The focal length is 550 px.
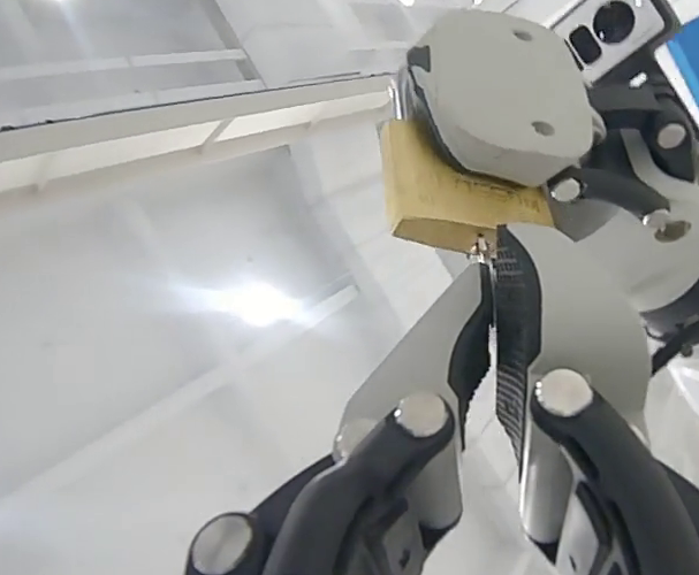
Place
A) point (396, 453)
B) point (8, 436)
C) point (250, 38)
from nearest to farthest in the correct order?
point (396, 453)
point (8, 436)
point (250, 38)

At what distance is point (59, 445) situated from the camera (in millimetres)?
2833

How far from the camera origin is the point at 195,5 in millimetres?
3817

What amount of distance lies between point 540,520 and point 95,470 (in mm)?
3110

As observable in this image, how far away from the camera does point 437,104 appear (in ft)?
0.427

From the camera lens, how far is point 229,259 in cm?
349.7

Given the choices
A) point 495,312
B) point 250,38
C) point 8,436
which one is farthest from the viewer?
point 250,38

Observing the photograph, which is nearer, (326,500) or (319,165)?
(326,500)

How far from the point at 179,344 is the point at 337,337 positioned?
0.951 meters

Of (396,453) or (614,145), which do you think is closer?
(396,453)

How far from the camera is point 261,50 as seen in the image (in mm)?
3775

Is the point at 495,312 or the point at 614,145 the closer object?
the point at 495,312

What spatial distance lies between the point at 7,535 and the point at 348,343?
1.955 meters

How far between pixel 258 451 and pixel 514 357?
332.3cm

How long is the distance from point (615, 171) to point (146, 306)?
3.252 metres

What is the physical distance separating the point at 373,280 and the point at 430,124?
12.115 ft

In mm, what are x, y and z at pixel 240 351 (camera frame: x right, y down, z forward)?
(-591, 346, 3391)

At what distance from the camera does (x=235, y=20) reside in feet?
12.439

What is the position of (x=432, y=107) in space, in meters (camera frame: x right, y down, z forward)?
(0.021, -0.044, 0.130)

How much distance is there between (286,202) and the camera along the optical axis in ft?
12.394

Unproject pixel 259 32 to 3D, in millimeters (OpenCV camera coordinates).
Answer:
(-574, -1710, 3766)

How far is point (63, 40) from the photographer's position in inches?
131.23

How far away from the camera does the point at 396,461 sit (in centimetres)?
8.0
